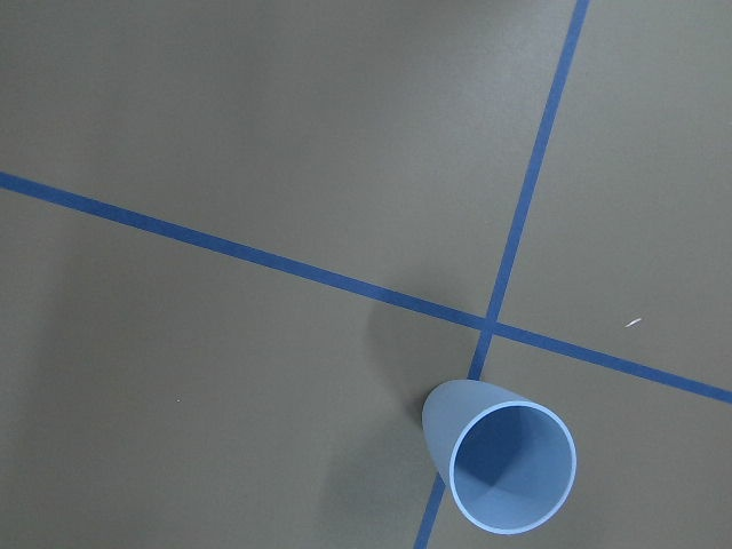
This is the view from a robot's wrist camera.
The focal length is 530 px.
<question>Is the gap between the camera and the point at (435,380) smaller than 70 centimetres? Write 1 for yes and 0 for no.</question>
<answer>1</answer>
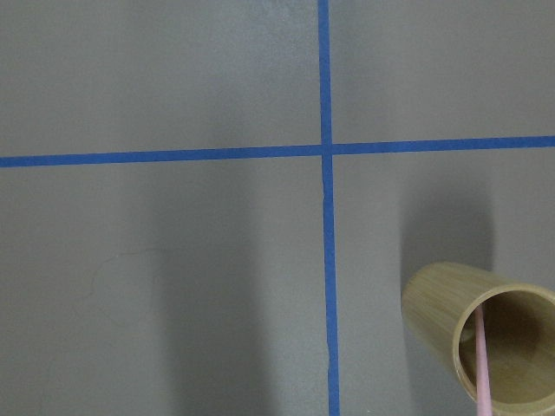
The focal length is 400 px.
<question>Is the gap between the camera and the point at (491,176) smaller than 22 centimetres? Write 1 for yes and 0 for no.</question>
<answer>0</answer>
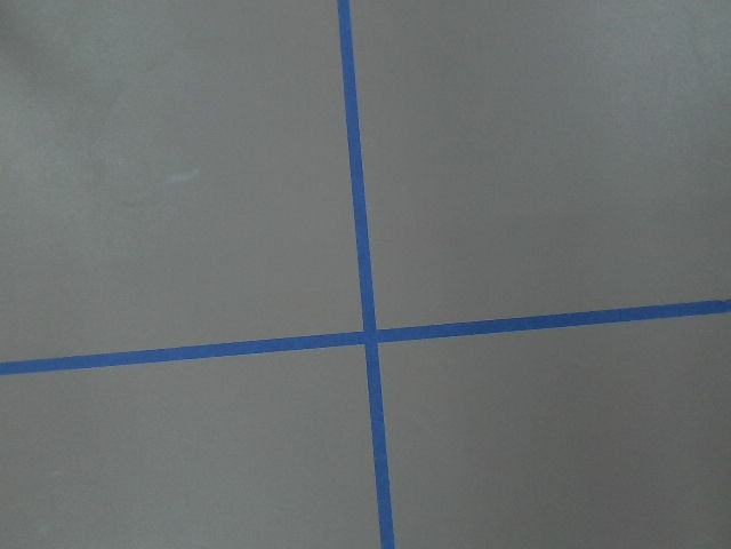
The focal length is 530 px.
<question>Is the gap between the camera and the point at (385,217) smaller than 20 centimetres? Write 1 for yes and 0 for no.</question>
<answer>0</answer>
